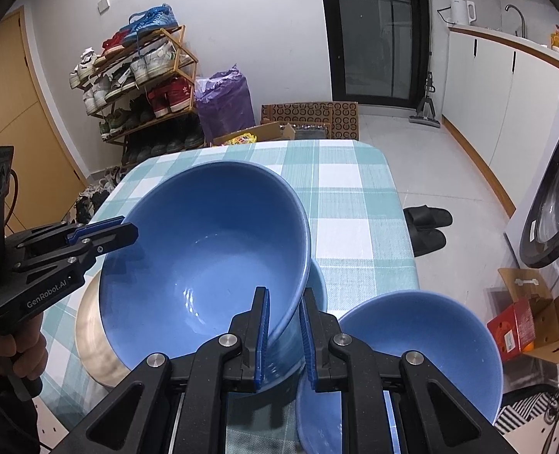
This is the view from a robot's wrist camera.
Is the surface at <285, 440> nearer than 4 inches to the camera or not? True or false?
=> False
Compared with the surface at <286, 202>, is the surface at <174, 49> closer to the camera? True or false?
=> False
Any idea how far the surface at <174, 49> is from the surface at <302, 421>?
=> That's roughly 49.4 inches.
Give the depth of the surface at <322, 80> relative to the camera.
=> Looks like 39.3 inches.
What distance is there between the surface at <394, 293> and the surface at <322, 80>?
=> Somewhere around 45.0 inches.
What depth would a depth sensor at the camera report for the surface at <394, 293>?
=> Close to 6.7 inches.
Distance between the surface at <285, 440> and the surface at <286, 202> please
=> I get 8.8 inches.
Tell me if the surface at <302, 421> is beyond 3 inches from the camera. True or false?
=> True
